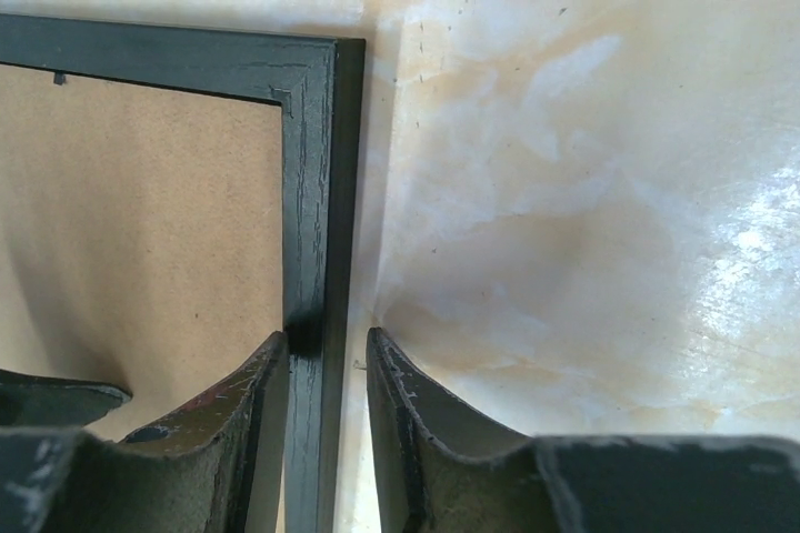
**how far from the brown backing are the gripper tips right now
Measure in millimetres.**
~119 millimeters.

